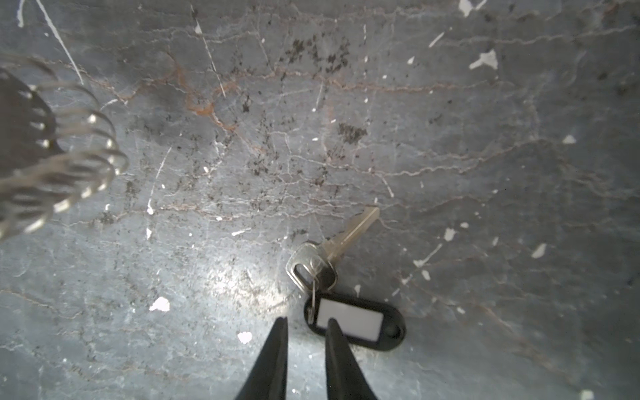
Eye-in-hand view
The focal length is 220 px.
### If the gripper ignored the item closer to the image's bottom edge, which of the silver key at (x=346, y=235) or the keys at (x=353, y=322) would it pick?
the silver key

### With pixel rows counted downward from the top edge, which has the smaller row number, the keys at (x=353, y=322) or the silver key at (x=346, y=235)?
the silver key

